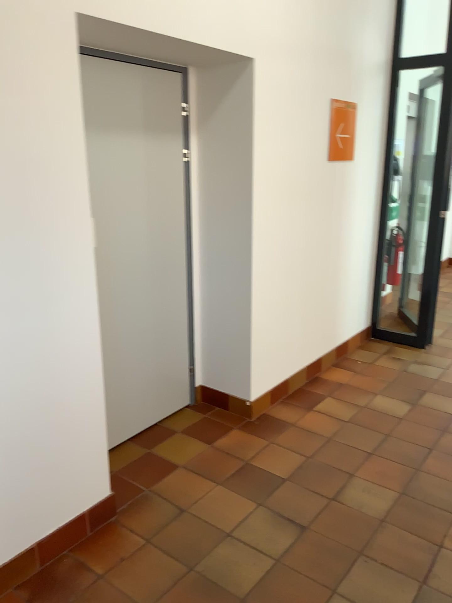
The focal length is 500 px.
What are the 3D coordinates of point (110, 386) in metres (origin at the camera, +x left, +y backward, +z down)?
(0.64, -2.80, 0.51)

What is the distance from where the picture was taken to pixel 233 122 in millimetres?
2781

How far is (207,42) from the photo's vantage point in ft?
7.86

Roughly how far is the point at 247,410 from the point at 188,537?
3.75 feet

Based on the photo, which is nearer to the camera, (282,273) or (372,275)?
(282,273)

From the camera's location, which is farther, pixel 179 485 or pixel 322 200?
pixel 322 200

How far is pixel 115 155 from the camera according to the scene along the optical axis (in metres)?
2.57

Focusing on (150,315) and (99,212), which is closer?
(99,212)

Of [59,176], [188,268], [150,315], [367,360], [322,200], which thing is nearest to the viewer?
[59,176]

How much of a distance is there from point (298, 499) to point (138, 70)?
2306 millimetres

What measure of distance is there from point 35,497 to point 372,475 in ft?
5.35

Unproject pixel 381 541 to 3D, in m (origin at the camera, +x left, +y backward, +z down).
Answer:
(-0.67, -2.14, 1.06)

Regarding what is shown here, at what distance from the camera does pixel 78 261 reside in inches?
77.4

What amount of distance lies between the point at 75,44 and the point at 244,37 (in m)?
1.11

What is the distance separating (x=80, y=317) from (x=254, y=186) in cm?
134

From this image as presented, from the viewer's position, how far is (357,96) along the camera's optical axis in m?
3.86

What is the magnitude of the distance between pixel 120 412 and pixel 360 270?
2550mm

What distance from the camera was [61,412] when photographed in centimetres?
202

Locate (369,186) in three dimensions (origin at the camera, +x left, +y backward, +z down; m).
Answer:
(-1.24, -4.27, -0.93)

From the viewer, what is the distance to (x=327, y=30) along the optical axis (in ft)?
10.8

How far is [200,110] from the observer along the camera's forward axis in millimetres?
2869

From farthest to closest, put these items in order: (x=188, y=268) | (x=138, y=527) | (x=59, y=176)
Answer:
1. (x=188, y=268)
2. (x=138, y=527)
3. (x=59, y=176)

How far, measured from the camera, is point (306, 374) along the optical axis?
3.77m
